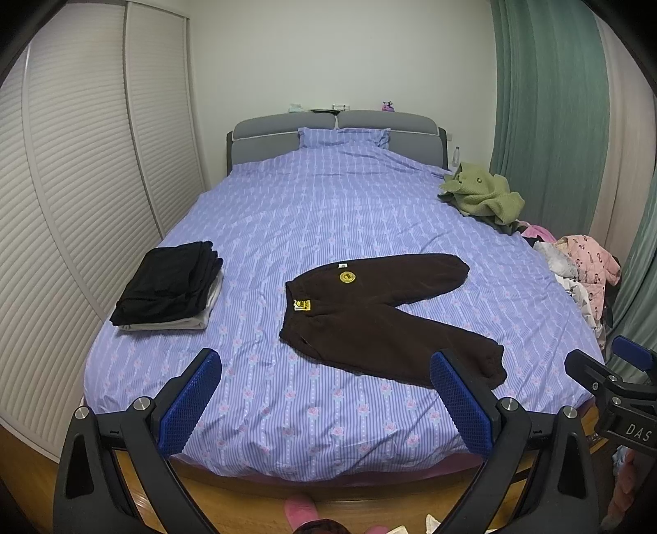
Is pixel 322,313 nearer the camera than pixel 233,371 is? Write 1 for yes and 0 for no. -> 0
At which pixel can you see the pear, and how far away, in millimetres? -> I can't spot any pear.
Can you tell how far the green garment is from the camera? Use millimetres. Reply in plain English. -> The camera is separated from the green garment by 985 mm.
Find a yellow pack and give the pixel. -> I can't answer that: there isn't a yellow pack in the photo.
